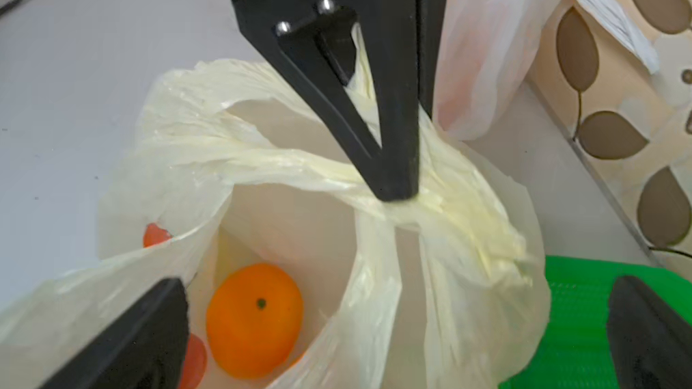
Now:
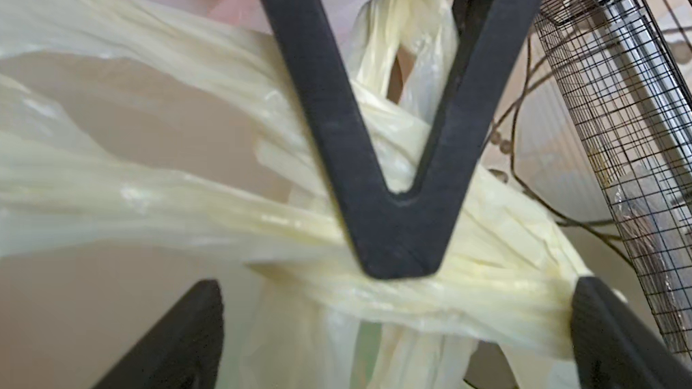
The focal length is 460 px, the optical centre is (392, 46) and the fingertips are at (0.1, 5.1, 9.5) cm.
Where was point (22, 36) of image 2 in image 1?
[236, 94]
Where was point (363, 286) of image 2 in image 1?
[377, 204]
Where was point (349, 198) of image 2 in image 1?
[352, 158]
